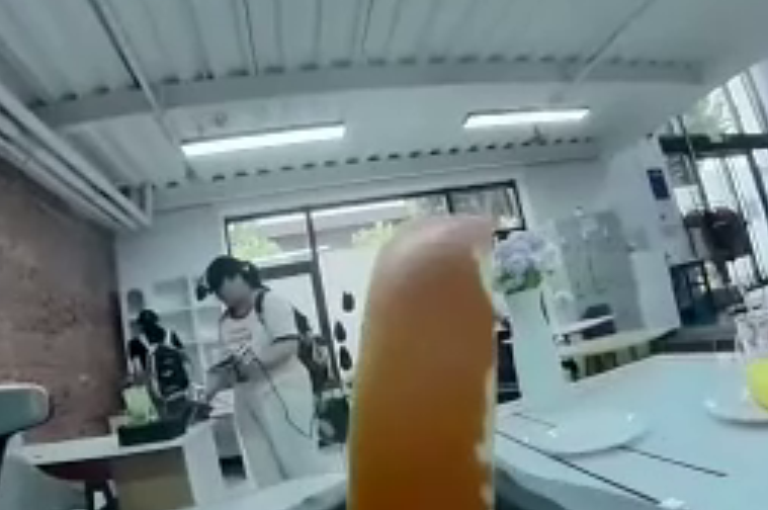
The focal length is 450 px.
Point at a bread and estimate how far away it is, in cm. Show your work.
Position in the image: (423, 396)
Edge pixels: (349, 462), (489, 467)
Apparent size = sqrt((489 - 349)^2 + (467 - 462)^2) = 140 px
True size ≈ 2.8 cm
Distance from the camera = focal length * true size / apparent size = 450 * 2.8 / 140 = 9.0 cm
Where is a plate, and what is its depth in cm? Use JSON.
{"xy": [578, 435], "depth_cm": 63.3}
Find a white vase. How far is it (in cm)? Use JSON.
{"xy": [535, 365], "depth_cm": 86.5}
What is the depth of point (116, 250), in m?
4.23
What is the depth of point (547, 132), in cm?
501.4
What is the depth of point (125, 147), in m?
3.48
